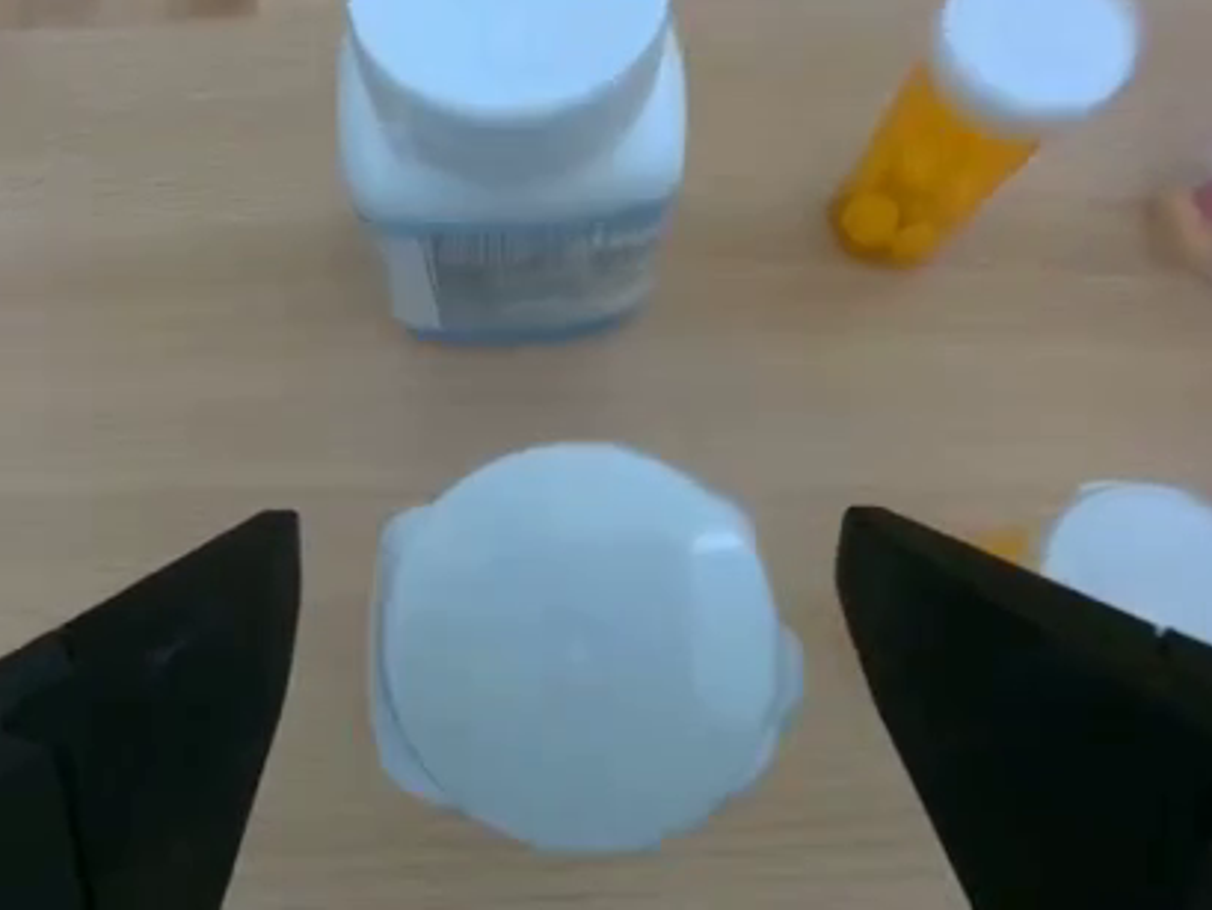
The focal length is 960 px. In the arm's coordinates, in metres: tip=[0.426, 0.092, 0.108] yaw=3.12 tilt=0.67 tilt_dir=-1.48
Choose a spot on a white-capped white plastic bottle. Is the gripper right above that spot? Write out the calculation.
White-capped white plastic bottle: at (567, 644)
Going straight down, the gripper lands at: (569, 546)
Error right in the picture ≈ -0.001 m
Error up in the picture ≈ -0.011 m
Picture right, in the arm's axes = (cos(yaw), sin(yaw)) = (cos(3.12), sin(3.12)) = (-1.000, 0.022)
Picture up, in the arm's axes = (-sin(yaw), cos(yaw)) = (-0.022, -1.000)
Move = error right × picture right + error up × picture up = -0.001 × (-1.000, 0.022) + (-0.011) × (-0.022, -1.000) = (0.001, 0.011) m
Goal = tip + move = (0.426, 0.092) + (0.001, 0.011) = (0.427, 0.103) m
Distance to move = √(0.001² + 0.011²) = 0.011 m
Lined up (within 0.02 m)? 0.011 < 0.02, so yes
